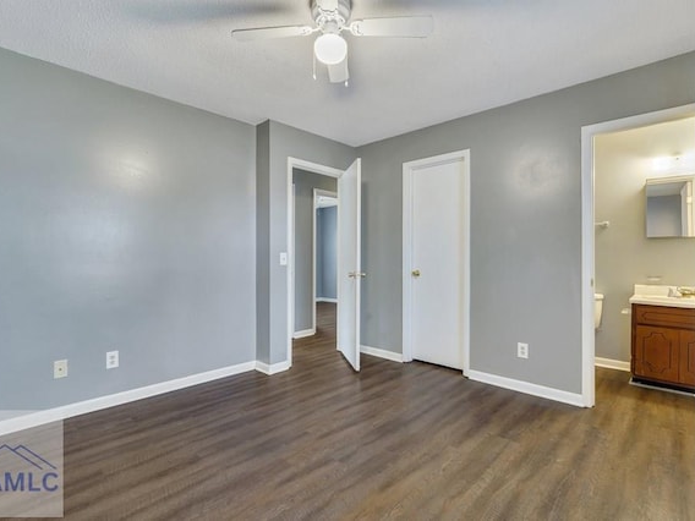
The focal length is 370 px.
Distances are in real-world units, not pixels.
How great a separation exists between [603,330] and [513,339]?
1.36 m

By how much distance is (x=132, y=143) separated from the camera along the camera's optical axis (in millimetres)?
2877

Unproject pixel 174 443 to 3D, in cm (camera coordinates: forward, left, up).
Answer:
(223, 105, -111)

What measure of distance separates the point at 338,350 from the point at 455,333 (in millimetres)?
1475

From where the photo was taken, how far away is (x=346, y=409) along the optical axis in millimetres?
2728

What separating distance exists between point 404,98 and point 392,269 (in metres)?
1.77

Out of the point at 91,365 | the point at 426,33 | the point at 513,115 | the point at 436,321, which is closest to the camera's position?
the point at 426,33

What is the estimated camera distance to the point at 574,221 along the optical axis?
2841mm

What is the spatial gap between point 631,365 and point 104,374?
4.34 metres

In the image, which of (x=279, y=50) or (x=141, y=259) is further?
(x=141, y=259)

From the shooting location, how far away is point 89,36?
218 cm

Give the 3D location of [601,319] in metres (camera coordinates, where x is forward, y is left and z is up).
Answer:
(3.81, -2.60, -0.61)

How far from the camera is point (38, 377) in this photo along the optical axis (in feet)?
7.99

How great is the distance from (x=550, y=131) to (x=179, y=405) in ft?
11.8

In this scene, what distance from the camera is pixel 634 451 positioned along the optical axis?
7.03ft

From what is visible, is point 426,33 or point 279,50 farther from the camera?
point 279,50

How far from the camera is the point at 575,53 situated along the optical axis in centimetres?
238

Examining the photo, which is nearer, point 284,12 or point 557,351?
point 284,12

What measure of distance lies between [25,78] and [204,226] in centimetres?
152

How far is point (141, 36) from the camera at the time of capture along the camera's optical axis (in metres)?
2.19

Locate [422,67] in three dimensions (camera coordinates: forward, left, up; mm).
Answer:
(2559, -519, 1331)

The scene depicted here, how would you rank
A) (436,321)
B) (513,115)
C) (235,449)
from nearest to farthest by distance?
(235,449), (513,115), (436,321)

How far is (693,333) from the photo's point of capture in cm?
299
